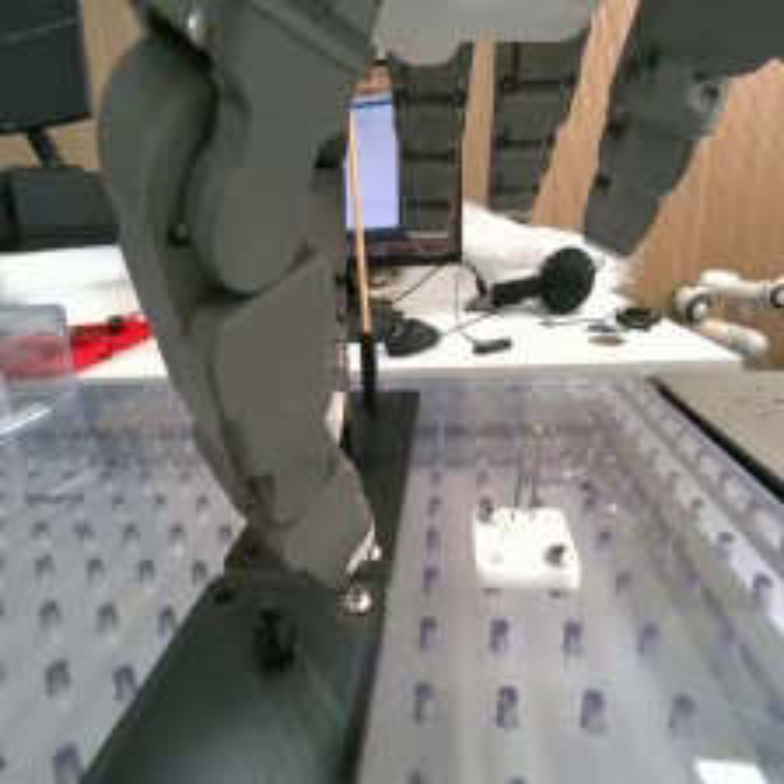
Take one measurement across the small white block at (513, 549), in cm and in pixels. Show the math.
Real size ~ 3.9 cm
Opposite edges: (474, 549), (575, 549)
Size in pixels = 575 - 474 = 101 px
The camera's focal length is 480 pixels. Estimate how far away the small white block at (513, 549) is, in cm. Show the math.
Distance = focal length * real size / size in pixels = 480 * 3.9 / 101 = 18.5 cm
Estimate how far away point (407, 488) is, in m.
0.25
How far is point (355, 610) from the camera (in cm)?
16.3
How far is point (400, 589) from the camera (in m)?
0.18
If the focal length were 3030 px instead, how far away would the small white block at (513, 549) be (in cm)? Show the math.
Distance = focal length * real size / size in pixels = 3030 * 3.9 / 101 = 117.0 cm
